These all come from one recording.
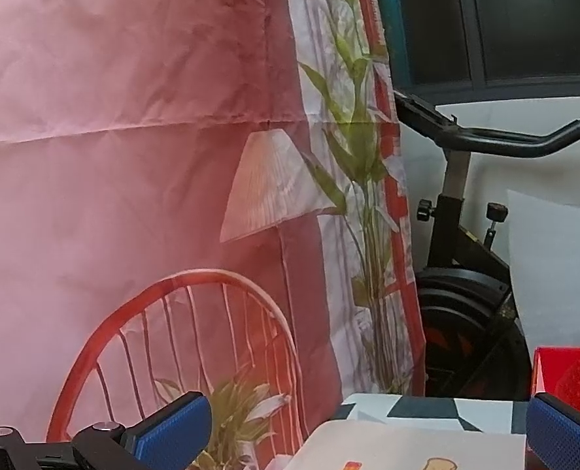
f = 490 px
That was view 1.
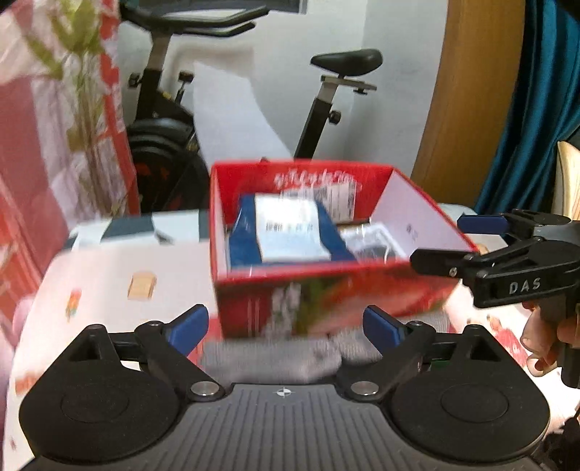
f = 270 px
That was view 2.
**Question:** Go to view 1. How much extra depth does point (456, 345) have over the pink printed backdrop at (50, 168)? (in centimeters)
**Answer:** About 80.1 cm

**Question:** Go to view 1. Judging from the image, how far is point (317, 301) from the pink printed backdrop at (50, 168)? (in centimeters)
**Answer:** About 45.7 cm

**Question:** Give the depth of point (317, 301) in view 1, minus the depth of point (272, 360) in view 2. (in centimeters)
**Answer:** 46.5 cm

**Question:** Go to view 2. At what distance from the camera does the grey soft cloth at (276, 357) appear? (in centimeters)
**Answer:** About 25.0 cm

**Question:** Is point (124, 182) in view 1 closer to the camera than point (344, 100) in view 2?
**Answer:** Yep

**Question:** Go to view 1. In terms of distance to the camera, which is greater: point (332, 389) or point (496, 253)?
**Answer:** Point (496, 253)

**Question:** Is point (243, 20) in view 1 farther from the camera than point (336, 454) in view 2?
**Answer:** Yep

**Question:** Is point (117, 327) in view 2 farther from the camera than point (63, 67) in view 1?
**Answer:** Nope

